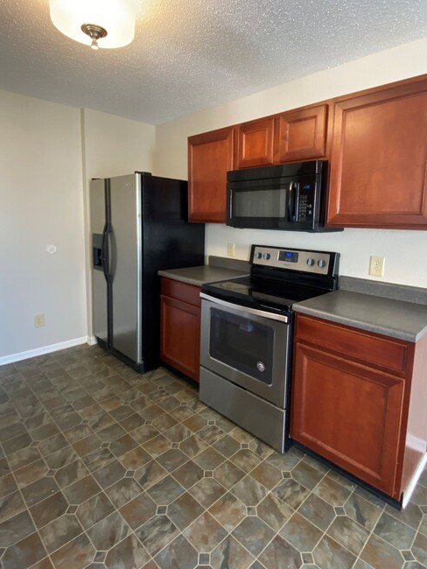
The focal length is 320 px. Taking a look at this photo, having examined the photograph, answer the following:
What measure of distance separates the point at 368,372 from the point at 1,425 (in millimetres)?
2256

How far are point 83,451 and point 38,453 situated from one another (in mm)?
249

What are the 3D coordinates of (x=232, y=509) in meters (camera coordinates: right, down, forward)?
(0.09, 1.04, 1.60)

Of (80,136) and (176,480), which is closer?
(176,480)

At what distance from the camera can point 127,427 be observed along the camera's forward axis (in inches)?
85.0

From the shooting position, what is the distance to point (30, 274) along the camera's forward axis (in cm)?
300

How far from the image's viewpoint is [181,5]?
1.44 metres

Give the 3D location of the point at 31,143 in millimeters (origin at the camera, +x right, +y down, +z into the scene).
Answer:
(-1629, -1286, 2793)

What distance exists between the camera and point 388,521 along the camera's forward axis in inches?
60.5

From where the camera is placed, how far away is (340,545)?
1.43 meters

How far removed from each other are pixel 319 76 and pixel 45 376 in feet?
10.4

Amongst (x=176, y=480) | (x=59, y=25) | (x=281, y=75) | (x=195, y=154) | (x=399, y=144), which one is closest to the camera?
(x=59, y=25)

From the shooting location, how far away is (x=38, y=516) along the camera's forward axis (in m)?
1.57

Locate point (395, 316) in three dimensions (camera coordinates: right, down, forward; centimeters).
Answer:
(90, 15, 154)

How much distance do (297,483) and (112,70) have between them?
2.83 m

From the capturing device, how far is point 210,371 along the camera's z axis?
7.50ft

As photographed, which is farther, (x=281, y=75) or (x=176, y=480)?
(x=281, y=75)

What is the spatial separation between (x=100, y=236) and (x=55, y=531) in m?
2.17

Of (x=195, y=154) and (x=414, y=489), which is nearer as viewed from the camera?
(x=414, y=489)

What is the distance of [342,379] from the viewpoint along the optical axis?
1.61 metres

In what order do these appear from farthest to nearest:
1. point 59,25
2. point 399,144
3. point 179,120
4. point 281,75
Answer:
point 179,120, point 281,75, point 399,144, point 59,25

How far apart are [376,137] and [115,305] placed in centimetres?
243

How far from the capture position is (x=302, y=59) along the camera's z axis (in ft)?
6.13
